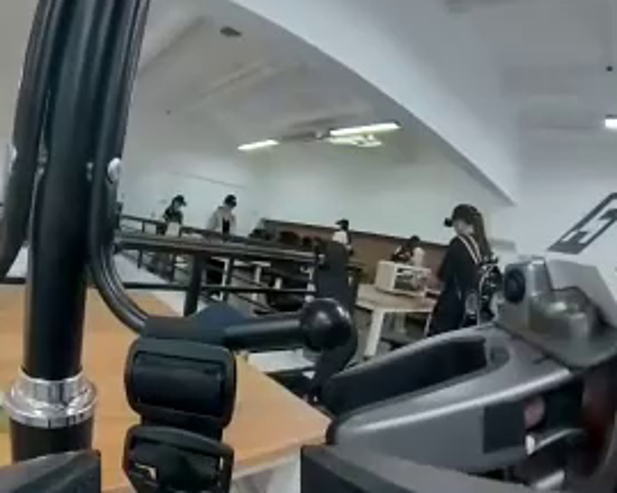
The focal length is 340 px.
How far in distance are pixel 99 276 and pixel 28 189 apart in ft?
0.171

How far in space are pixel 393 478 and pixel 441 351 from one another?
0.489 feet

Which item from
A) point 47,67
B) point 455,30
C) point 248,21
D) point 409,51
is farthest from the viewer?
point 455,30

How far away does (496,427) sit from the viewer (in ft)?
0.398

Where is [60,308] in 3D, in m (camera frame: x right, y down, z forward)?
(-0.113, 0.028, 0.131)

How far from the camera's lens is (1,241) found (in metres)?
0.114

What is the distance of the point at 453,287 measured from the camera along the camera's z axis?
9.259 ft

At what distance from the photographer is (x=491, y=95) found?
3.824 metres

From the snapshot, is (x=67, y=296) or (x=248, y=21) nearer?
(x=67, y=296)

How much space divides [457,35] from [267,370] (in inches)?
134.61

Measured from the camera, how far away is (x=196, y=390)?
0.120 metres

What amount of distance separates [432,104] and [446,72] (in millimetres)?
461

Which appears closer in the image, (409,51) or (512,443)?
(512,443)

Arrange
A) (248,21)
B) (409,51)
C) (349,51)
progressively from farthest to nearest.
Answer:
(409,51), (349,51), (248,21)

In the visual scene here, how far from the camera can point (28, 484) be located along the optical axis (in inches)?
1.74

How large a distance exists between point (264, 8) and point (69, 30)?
1827 mm

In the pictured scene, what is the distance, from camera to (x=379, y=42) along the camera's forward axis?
7.504 ft

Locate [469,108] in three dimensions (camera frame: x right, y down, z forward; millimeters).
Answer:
(1610, -1341, 3393)

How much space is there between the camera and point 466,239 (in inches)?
105.81

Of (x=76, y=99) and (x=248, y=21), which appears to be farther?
(x=248, y=21)

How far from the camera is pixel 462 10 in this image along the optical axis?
2.957 metres

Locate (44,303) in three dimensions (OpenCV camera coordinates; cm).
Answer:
(-11.9, 2.5, 12.7)

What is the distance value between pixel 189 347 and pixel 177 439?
3.8 centimetres
